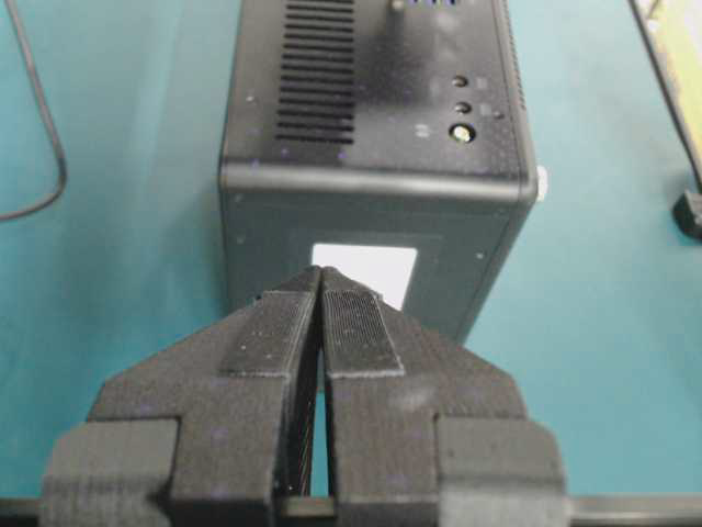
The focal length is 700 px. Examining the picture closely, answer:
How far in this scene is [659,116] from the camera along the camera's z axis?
1.809 feet

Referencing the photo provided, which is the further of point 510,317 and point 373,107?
point 510,317

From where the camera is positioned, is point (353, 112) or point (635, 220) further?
point (635, 220)

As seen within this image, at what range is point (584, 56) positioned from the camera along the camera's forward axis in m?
0.583

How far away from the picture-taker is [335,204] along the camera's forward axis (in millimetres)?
262

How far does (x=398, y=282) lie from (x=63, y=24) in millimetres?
396

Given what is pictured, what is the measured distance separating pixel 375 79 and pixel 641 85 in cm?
38.0

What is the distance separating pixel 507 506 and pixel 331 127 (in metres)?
0.209

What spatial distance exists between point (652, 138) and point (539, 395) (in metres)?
0.246

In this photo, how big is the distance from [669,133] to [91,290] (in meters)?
0.441

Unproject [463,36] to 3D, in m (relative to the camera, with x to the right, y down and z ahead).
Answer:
(0.053, -0.094, 0.296)

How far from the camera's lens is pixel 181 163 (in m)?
0.482

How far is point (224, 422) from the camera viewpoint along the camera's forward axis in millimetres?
78

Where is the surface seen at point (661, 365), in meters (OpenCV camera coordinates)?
(0.201, 0.066, 0.431)

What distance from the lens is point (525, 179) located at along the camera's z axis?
260 mm

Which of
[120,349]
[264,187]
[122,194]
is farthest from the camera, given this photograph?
[122,194]

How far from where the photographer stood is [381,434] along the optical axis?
7.7 centimetres

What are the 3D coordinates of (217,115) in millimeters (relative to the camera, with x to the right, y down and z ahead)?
(-88, -104, 508)

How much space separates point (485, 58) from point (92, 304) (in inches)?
10.60

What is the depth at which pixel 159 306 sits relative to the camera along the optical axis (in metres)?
0.422

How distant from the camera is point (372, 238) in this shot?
0.279 m

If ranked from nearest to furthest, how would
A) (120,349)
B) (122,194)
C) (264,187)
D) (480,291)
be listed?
(264,187) < (480,291) < (120,349) < (122,194)

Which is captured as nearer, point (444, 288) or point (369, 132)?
point (369, 132)
